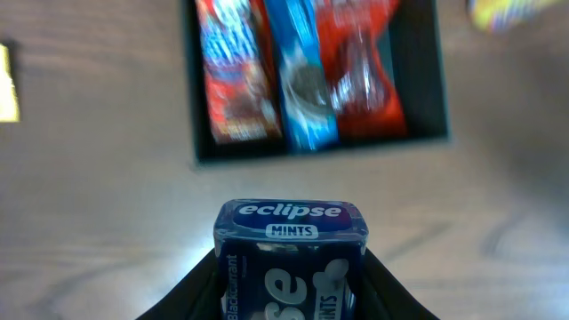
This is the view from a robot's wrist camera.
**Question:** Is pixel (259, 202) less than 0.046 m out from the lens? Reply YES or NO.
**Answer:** NO

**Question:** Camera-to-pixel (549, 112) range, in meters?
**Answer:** 0.317 m

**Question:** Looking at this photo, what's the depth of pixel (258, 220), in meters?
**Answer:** 0.077 m

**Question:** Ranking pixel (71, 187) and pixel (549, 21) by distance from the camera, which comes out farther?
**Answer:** pixel (549, 21)

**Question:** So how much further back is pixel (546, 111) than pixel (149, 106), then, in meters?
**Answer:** 0.044 m

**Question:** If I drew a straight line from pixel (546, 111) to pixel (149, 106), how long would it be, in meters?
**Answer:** 0.419 m

